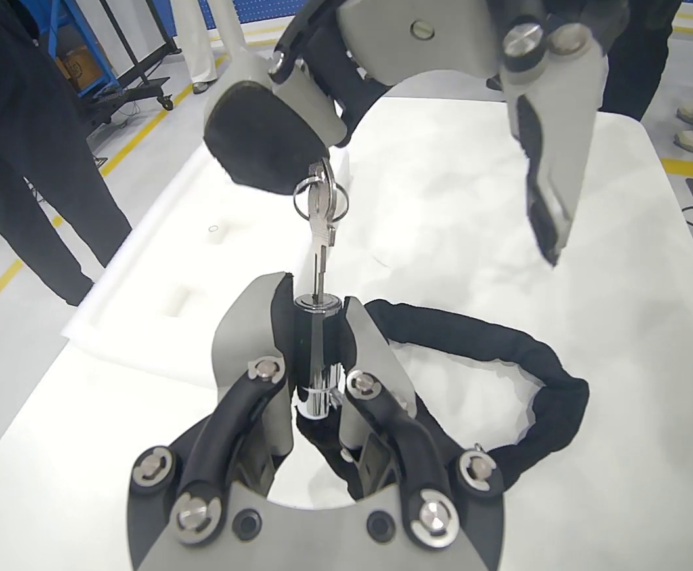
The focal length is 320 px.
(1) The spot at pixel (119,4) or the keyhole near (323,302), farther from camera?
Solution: spot at pixel (119,4)
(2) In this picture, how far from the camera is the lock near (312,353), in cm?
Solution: 11.3
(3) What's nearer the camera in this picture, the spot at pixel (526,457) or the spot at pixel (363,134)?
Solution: spot at pixel (526,457)
